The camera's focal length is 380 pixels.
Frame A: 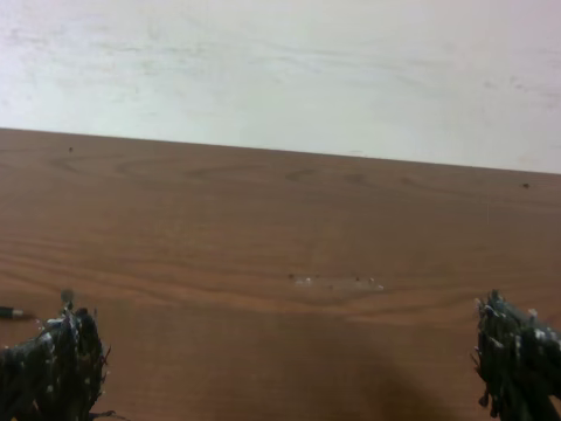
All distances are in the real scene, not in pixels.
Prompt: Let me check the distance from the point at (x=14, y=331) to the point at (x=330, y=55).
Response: 484 millimeters

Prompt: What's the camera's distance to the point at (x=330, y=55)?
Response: 536 millimeters

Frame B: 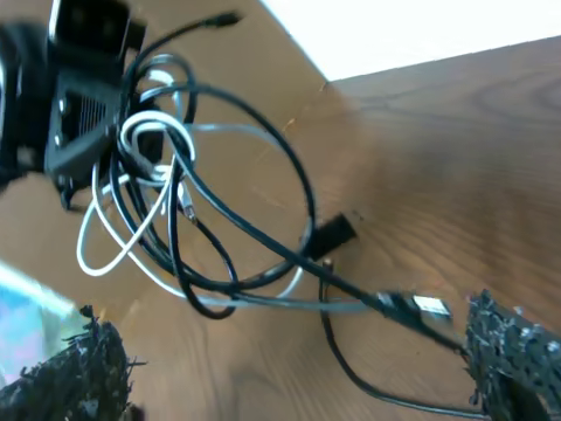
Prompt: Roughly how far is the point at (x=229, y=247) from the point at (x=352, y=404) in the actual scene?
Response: 435 millimeters

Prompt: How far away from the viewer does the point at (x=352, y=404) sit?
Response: 329 millimeters

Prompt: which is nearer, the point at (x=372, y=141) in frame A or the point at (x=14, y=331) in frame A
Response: the point at (x=14, y=331) in frame A

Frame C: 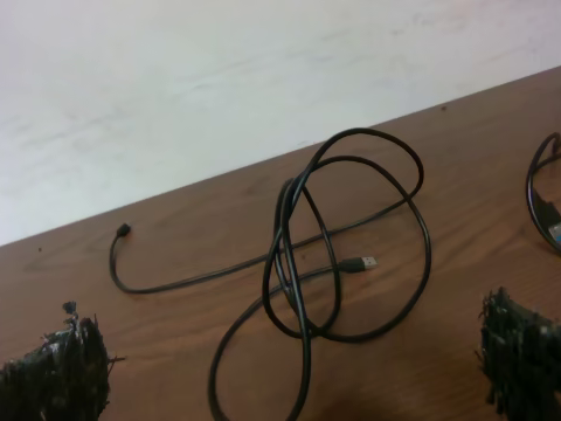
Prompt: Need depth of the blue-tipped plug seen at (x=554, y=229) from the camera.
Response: 320 millimeters

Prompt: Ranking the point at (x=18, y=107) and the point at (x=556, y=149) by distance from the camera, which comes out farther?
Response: the point at (x=18, y=107)

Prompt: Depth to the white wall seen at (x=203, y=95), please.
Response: 556 millimeters

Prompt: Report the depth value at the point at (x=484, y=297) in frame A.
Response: 343 millimeters

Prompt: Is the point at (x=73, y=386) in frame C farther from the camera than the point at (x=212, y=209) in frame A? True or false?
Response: false

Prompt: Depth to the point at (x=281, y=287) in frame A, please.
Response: 342 millimeters

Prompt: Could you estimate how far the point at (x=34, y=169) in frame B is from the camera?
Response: 241 millimeters

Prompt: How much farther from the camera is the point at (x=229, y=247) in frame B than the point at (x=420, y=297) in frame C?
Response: 420 millimeters

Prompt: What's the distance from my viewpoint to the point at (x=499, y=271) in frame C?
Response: 302 millimeters

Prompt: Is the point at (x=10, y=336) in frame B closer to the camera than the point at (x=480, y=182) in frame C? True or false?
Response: false

